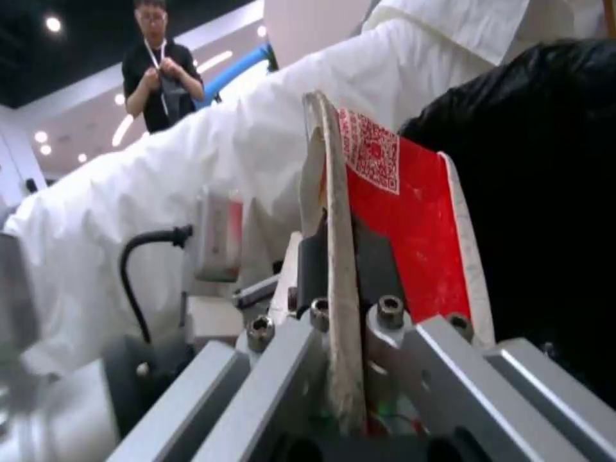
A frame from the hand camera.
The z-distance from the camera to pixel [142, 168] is 47.2cm.
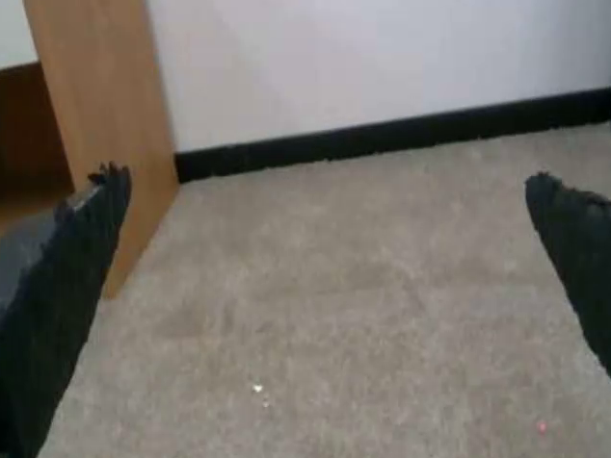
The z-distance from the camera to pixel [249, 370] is 55.9cm.
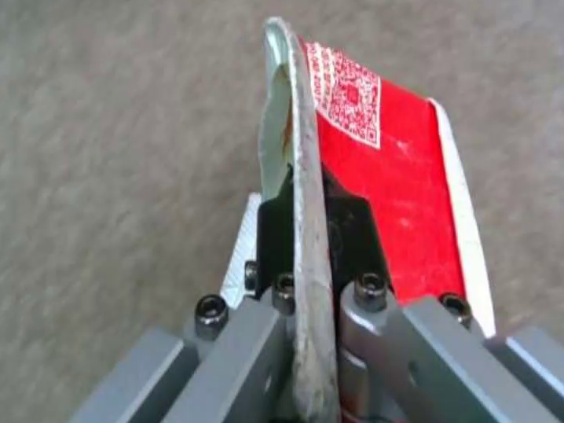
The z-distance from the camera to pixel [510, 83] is 23.7cm.
